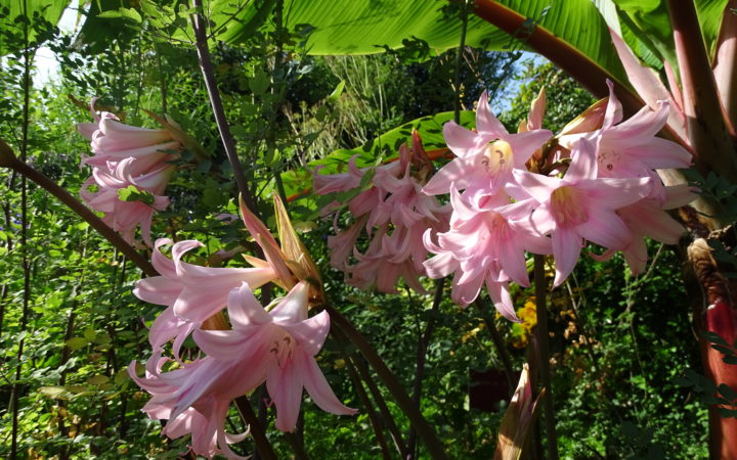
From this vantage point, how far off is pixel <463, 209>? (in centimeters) It's roughly 63.8 centimeters from the lens.
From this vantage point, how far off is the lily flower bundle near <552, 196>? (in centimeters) It's roughly 62.4 centimeters from the lens.
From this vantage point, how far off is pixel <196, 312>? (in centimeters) It's roughly 58.3 centimeters from the lens.
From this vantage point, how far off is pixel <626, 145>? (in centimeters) It's roughly 65.0 centimeters from the lens.
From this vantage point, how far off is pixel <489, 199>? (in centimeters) It's roughly 65.8 centimeters from the lens.
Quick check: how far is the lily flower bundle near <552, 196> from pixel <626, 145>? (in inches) The distance is about 3.0 inches.
